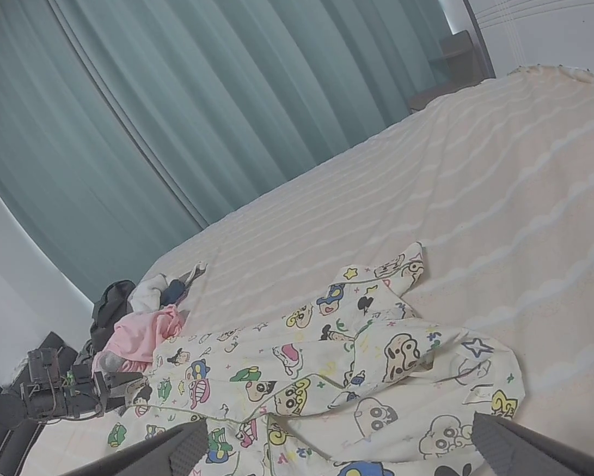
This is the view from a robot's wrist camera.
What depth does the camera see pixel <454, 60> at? 103.0cm
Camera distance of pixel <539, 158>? 27.9cm
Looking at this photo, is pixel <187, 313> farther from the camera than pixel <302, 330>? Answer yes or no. Yes
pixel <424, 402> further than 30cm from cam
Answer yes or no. No
